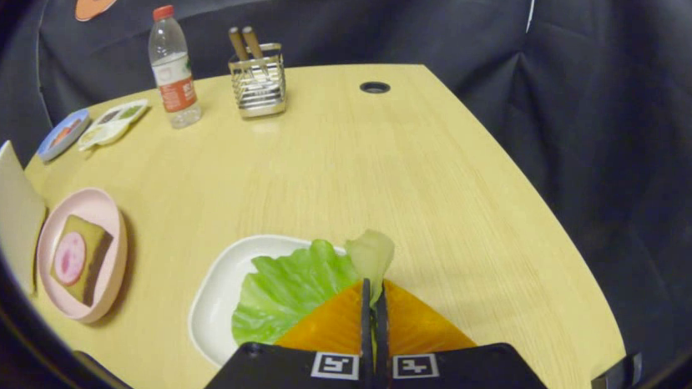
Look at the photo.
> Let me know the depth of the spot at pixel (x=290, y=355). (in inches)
2.8
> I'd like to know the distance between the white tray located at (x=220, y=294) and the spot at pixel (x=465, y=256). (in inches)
8.3
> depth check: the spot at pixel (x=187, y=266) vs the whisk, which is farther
No whisk visible
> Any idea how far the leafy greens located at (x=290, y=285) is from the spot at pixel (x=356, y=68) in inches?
22.2
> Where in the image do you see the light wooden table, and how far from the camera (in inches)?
(x=361, y=169), 12.1 inches
